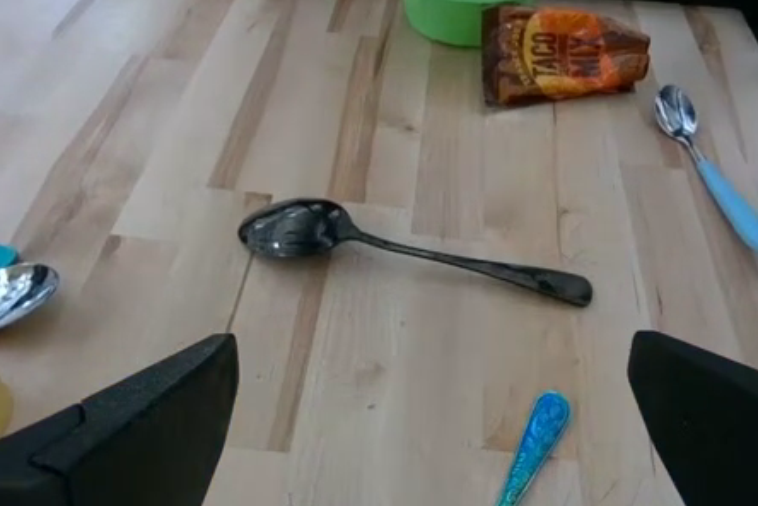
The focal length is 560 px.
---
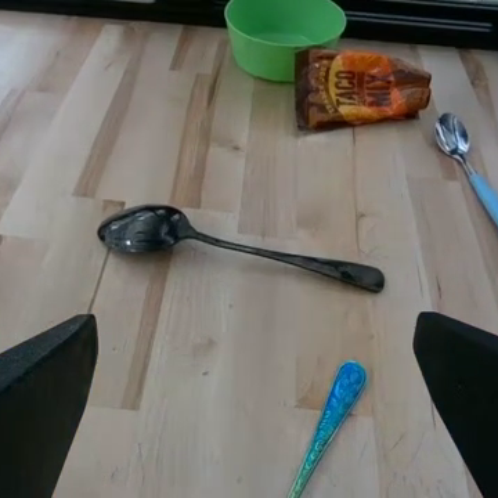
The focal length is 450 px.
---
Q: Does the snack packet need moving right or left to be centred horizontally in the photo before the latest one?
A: left
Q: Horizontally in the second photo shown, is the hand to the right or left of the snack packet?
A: left
